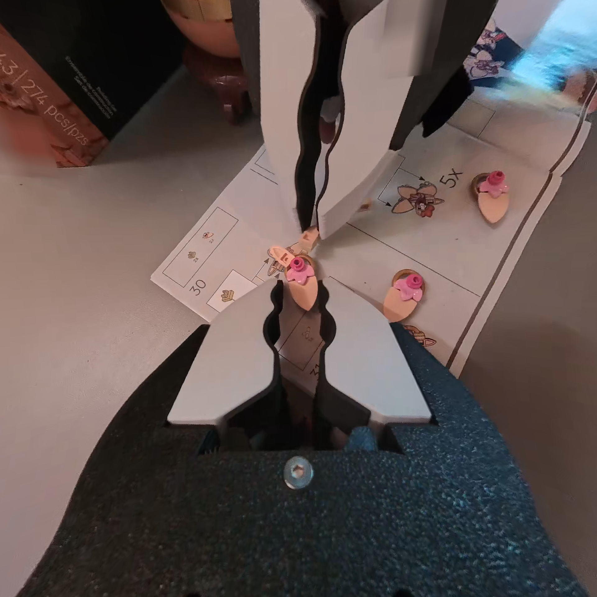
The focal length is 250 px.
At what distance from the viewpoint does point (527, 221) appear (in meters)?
0.152

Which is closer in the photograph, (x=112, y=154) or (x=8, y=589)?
(x=8, y=589)

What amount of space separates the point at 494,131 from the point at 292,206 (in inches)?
6.09

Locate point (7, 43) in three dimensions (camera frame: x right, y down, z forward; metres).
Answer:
(-0.141, -0.123, 0.121)

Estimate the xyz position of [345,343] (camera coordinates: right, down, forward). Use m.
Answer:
(0.016, 0.015, 0.085)

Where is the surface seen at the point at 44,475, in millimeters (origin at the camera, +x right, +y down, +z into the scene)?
(-131, 91, 129)

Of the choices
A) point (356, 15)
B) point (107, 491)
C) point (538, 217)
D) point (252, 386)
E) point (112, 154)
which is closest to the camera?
point (107, 491)

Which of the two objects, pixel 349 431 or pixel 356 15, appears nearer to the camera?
pixel 349 431

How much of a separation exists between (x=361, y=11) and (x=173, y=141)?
0.141 m

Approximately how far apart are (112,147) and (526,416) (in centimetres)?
30.5

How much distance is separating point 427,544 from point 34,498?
0.188 meters

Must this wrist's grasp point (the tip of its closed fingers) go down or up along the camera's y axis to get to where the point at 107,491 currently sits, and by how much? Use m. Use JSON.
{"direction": "down", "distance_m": 0.048}

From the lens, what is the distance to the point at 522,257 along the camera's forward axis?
147 mm

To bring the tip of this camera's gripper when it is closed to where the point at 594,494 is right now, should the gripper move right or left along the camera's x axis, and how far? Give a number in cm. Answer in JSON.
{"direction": "right", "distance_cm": 13.9}

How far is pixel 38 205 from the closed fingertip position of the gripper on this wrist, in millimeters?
187

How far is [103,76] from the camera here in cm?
15.8

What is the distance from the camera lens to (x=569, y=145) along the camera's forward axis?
0.162m

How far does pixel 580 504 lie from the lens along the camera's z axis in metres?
0.117

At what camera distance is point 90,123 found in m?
0.165

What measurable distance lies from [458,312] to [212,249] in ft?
0.492

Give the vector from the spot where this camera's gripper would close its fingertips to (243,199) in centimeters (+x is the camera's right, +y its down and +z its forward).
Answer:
(-3.6, -5.6, 2.0)

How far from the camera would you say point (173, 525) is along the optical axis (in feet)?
0.141

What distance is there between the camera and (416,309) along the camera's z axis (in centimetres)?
14.2

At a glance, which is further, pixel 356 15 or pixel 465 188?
pixel 465 188

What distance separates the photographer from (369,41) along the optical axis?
84 millimetres

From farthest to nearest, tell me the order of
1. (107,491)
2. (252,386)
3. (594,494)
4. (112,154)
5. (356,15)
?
(112,154) > (594,494) > (356,15) > (252,386) > (107,491)

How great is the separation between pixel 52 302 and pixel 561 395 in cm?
28.9
